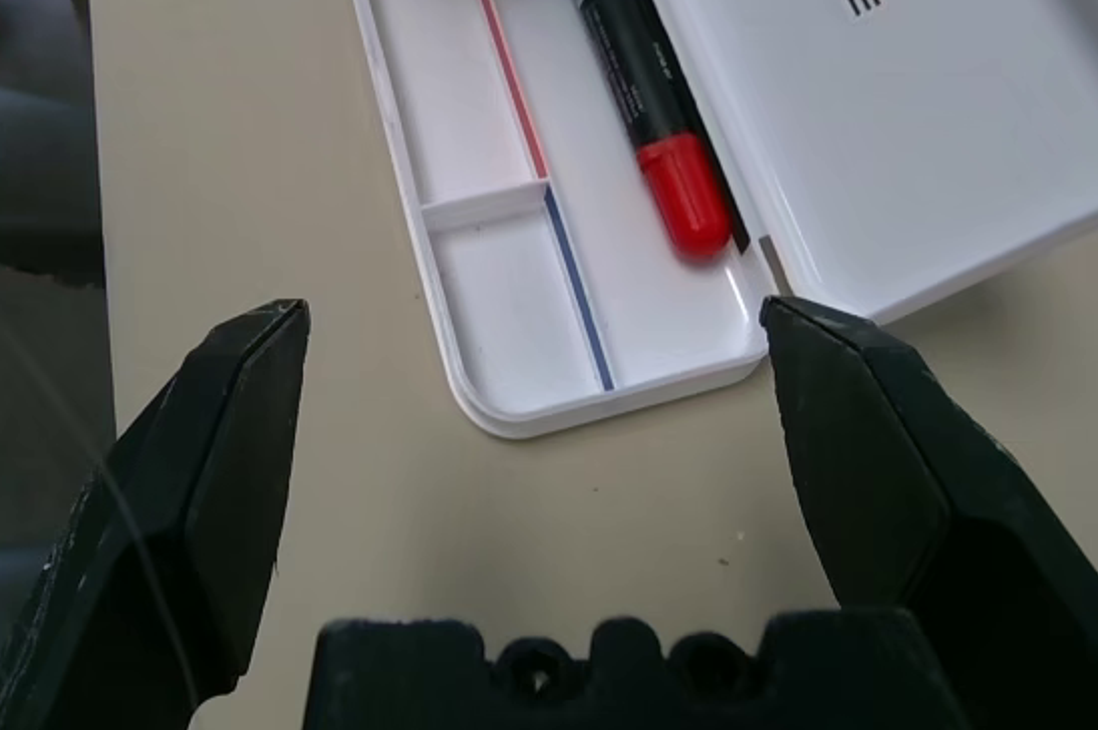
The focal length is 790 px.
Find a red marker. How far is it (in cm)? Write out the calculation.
Pixel: (677, 171)
Edges: (614, 87), (671, 64)
Size in pixels = sqrt((671 - 614)^2 + (87 - 64)^2) = 61 px
Real size ≈ 1.8 cm
Distance from the camera = focal length * real size / size in pixels = 790 * 1.8 / 61 = 23.3 cm
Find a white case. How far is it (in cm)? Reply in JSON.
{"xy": [914, 143], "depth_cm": 17.9}
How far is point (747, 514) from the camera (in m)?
0.197
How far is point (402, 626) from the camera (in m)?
0.062
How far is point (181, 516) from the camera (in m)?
0.075
